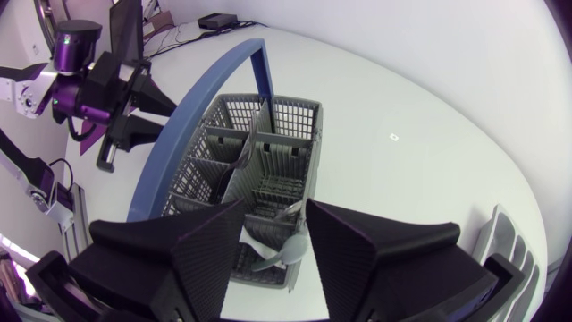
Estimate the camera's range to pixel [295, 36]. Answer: Its depth is about 69.7 centimetres.
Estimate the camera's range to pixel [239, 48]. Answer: Its depth is about 15.8 centimetres.
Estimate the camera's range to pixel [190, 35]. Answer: Its depth is about 86.5 centimetres.
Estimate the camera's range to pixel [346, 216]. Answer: Its depth is about 7.0 centimetres.
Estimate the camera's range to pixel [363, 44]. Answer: Its depth is about 54.6 centimetres.
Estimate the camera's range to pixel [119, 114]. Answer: Its depth is about 18.3 centimetres.
